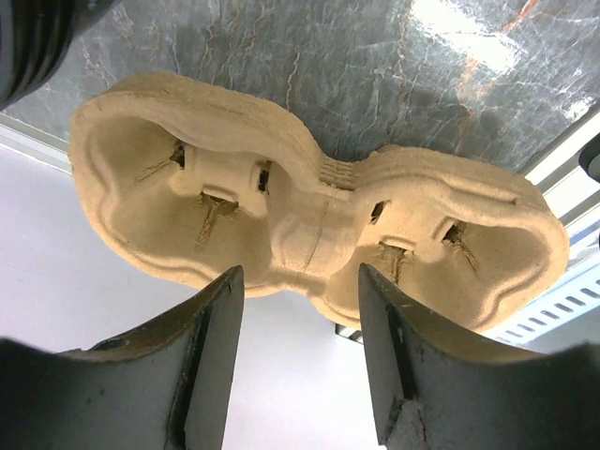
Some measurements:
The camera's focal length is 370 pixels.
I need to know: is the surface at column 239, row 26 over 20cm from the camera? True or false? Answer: False.
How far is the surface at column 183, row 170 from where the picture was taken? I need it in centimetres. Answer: 18.9
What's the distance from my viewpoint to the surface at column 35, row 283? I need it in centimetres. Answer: 23.3
